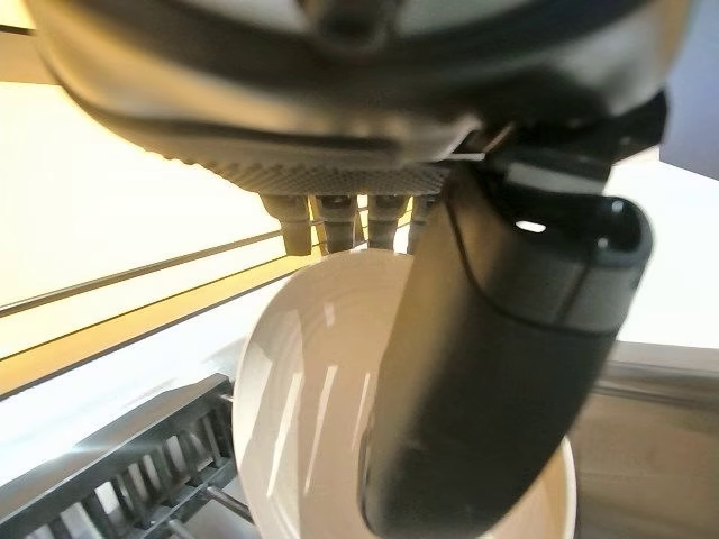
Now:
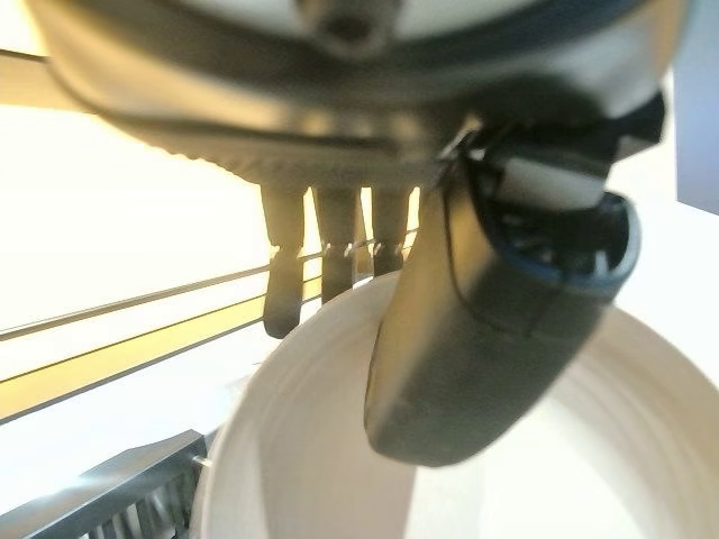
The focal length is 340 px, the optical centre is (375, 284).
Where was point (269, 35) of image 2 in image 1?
on the gripper
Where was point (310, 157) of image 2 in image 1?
on the gripper
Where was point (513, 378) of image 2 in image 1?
on the gripper
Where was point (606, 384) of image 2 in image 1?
hidden
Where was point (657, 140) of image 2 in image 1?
on the gripper
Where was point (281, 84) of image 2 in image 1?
on the gripper
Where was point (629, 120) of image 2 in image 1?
on the gripper
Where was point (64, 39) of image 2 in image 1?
on the gripper
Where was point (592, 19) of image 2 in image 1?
on the gripper
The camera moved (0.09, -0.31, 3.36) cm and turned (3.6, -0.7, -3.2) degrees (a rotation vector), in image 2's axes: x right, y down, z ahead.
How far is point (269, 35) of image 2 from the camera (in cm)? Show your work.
In image 1: it moves with the camera, so can't triangulate
Depth ≈ 4.3 cm
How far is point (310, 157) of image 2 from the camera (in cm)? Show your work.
In image 1: it moves with the camera, so can't triangulate
Depth ≈ 6.3 cm
